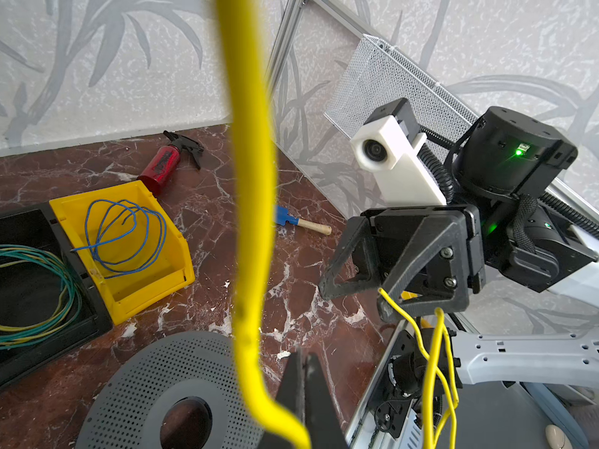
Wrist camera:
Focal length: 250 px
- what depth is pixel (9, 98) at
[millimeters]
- Roughly 432 mm.
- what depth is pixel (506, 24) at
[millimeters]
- Roughly 465 mm.
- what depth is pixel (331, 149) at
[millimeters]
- Roughly 787 mm.
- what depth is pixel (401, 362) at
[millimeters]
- Roughly 482 mm.
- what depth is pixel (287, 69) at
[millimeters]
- Roughly 780 mm.
